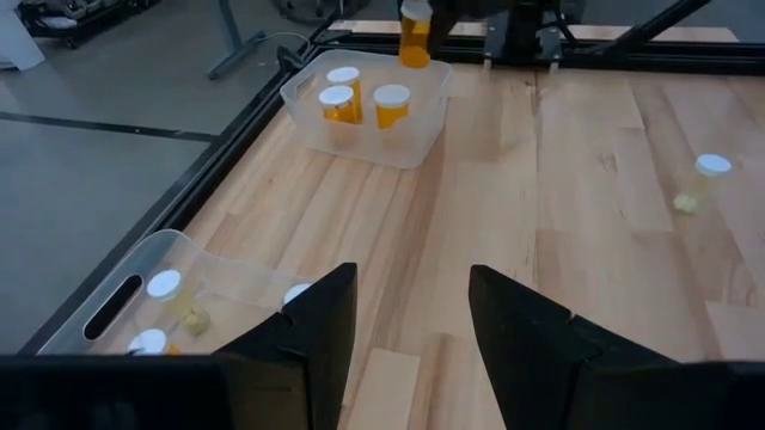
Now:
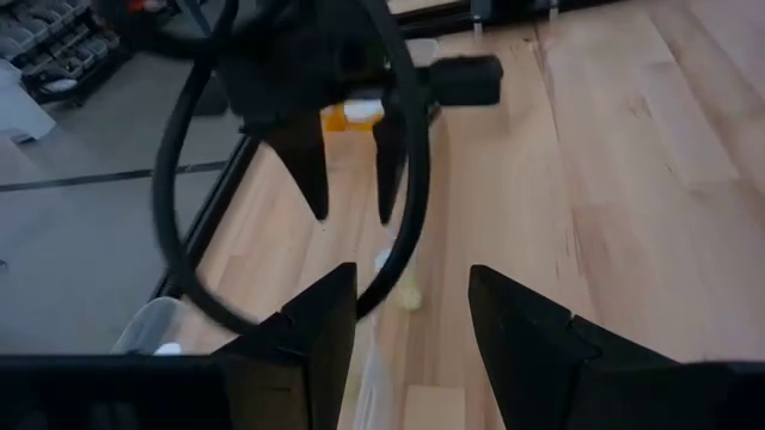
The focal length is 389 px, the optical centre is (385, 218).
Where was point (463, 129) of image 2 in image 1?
[459, 147]
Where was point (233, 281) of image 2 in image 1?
[226, 237]
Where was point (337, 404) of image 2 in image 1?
on the gripper
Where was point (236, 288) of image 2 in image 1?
[228, 241]
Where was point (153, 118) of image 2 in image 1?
[150, 78]
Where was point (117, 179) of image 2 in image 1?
[100, 129]
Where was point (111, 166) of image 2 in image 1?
[96, 115]
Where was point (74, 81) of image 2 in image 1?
[74, 22]
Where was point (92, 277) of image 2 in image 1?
[52, 221]
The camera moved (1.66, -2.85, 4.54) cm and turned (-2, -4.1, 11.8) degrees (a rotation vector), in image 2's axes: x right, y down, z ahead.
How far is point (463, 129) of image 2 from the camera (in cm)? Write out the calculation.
Match in image 1: (459, 147)
Lens distortion: small
Corrected for the turn = (459, 147) rotated by (2, 4.1, -11.8) degrees = (471, 115)
Shift in y = 115 - 129 = -14 px
Pixels from centre = 115 - 218 = -103 px
Depth = (focal length × move down - pixels from centre × move ahead) / shift = (389 × (-2.85) - (-103) × 4.54) / (-14) = (-1108.65 - (-467.62)) / (-14) = -641.03 / (-14) = 45.8 cm
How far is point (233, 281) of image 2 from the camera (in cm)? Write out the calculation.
Match in image 1: (226, 237)
Lens distortion: small
Corrected for the turn = (226, 237) rotated by (2, 4.1, -11.8) degrees = (263, 252)
Shift in x = 263 - 233 = 30 px
Pixels from centre = 263 - 385 = -122 px
Depth = (focal length × move right - pixels from centre × move ahead) / shift = (389 × 1.66 - (-122) × 4.54) / 30 = (645.74 - (-553.88)) / 30 = 1199.62 / 30 = 40.0 cm
